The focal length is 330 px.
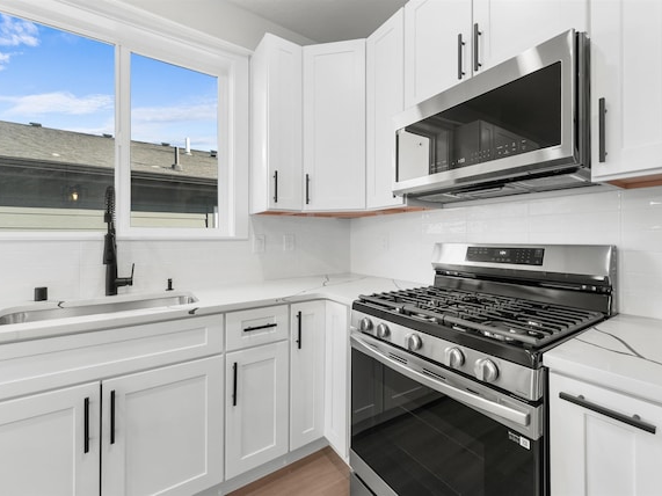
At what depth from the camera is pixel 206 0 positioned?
208 centimetres

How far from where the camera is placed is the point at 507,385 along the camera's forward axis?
0.89 m

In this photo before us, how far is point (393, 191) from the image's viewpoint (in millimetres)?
1722

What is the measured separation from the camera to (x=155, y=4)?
193cm

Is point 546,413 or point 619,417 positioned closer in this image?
point 619,417

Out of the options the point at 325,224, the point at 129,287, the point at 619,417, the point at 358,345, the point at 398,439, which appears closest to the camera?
the point at 619,417

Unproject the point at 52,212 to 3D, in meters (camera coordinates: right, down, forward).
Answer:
(-1.48, -0.19, 1.77)

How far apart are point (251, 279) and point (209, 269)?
0.93 ft

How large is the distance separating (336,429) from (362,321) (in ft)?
2.29

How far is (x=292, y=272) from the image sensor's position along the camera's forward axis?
243 cm

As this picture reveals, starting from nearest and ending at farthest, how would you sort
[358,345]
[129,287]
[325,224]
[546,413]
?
1. [546,413]
2. [358,345]
3. [129,287]
4. [325,224]

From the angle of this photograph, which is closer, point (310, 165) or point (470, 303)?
point (470, 303)

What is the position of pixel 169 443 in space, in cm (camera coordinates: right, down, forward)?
(-70, 85, 143)

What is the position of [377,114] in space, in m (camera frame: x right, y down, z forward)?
(0.28, -0.80, 1.95)

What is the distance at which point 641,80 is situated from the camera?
942 millimetres

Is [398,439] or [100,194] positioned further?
[100,194]

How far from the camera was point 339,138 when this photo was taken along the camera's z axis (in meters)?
2.08

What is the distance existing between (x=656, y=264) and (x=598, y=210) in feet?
0.90

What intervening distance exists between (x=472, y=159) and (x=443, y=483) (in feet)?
3.93

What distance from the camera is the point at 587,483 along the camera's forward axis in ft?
2.56

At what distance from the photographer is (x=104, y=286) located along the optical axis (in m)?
1.79

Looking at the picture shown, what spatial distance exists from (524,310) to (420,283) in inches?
33.9

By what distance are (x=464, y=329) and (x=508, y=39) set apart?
1.12 meters
